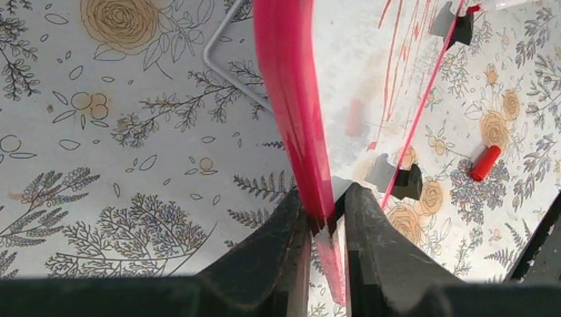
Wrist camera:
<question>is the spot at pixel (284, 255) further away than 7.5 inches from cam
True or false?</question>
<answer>false</answer>
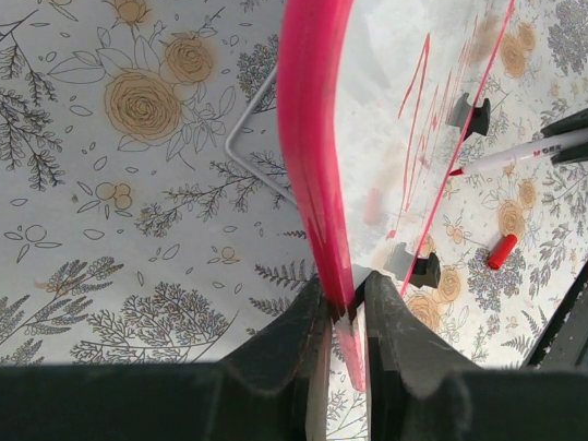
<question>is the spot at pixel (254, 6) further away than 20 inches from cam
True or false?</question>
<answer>false</answer>
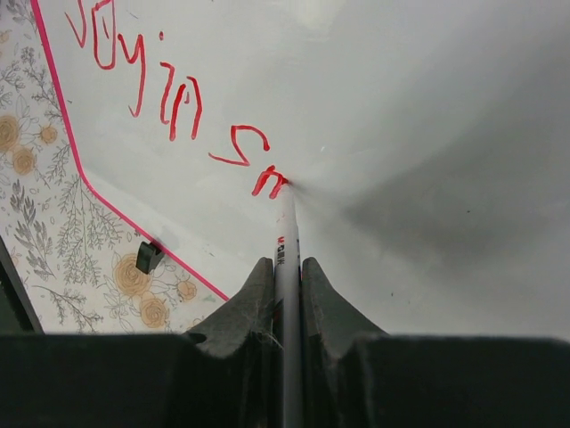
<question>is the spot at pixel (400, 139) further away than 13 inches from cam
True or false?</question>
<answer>false</answer>
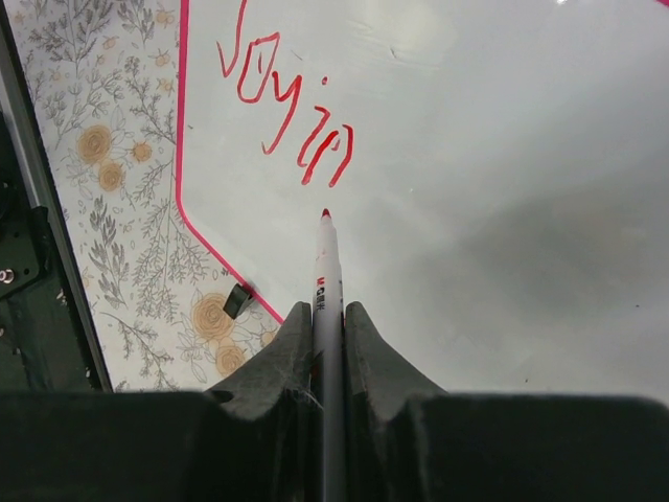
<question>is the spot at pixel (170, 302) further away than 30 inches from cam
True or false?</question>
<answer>false</answer>
